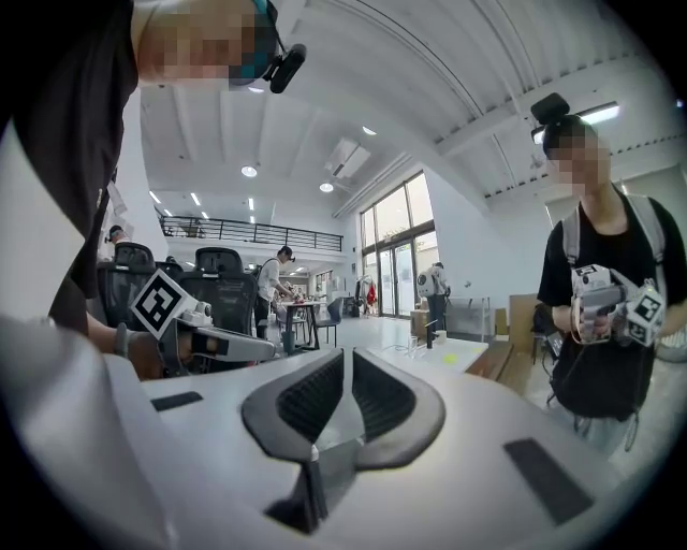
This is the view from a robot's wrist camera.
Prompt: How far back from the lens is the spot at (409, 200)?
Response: 4.70 m

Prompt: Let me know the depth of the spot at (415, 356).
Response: 0.94 m

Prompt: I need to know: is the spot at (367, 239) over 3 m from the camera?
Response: Yes

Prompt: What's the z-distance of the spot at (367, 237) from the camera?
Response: 6.46 m

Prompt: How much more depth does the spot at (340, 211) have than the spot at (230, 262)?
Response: 5.91 m

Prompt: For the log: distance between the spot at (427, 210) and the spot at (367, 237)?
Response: 2.77 m

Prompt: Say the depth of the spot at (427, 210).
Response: 4.12 m

